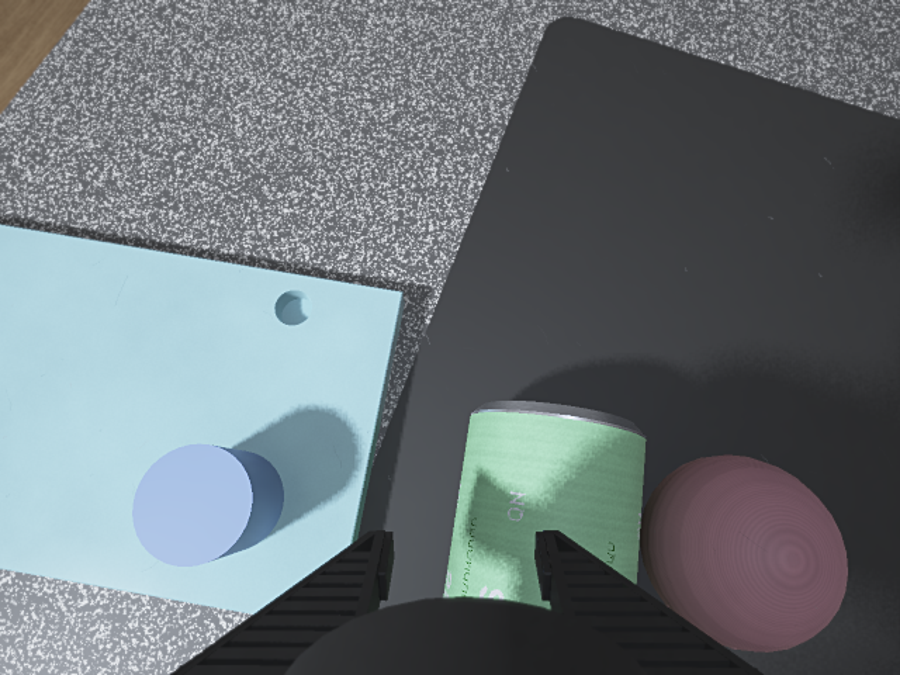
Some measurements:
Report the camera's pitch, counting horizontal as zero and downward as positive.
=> About 75 degrees
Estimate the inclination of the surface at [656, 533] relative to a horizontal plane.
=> About 79 degrees
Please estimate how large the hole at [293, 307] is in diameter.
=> About 16 mm
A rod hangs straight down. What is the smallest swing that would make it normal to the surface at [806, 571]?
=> About 10 degrees
